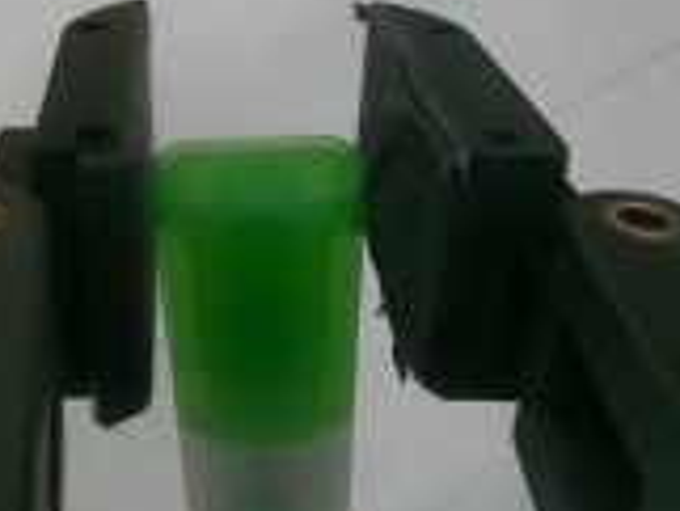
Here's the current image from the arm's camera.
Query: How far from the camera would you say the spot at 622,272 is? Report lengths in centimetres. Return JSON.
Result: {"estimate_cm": 7.7}
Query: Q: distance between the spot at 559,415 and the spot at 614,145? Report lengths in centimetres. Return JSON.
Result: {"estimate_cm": 19.6}
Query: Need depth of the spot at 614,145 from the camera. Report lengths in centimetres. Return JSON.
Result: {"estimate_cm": 26.9}
